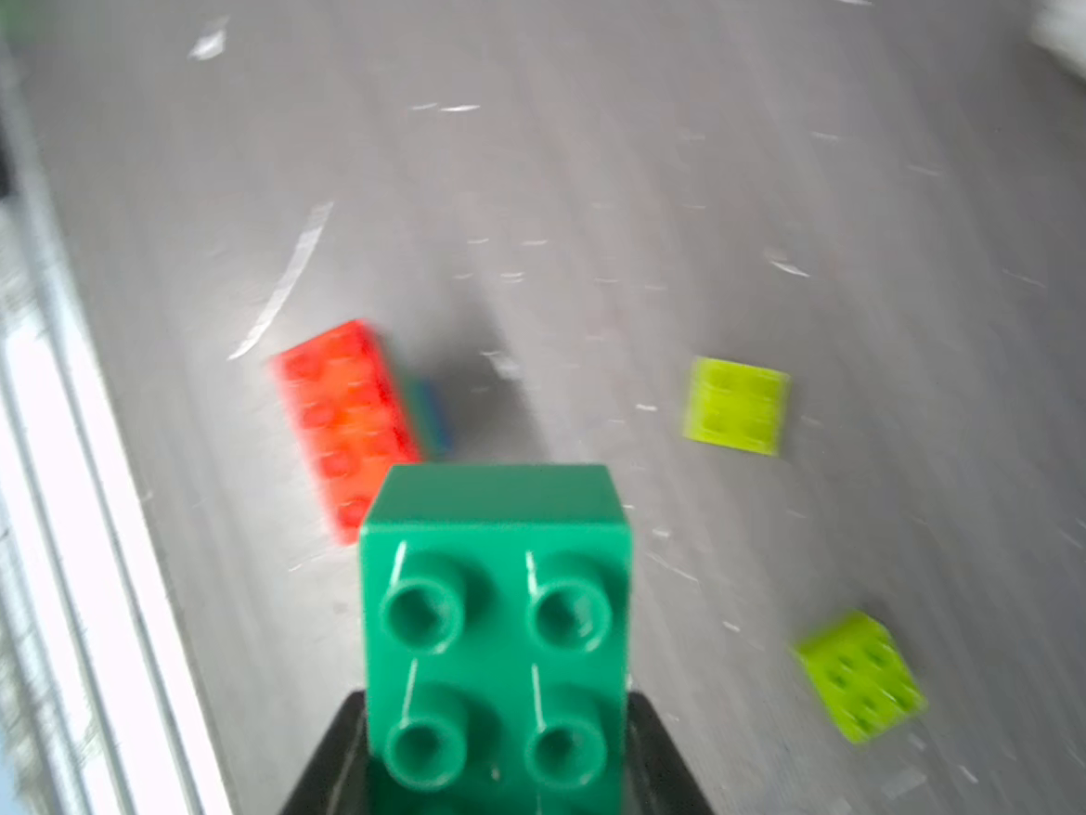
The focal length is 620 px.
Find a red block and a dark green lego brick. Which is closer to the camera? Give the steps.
Red block: at (340, 391), depth ≈ 21.0 cm
Dark green lego brick: at (495, 549), depth ≈ 6.9 cm
Compare the depths: 6.9 < 21.0
Closer to the camera: dark green lego brick
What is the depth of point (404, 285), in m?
0.287
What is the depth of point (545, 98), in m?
0.288
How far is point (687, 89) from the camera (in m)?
0.281
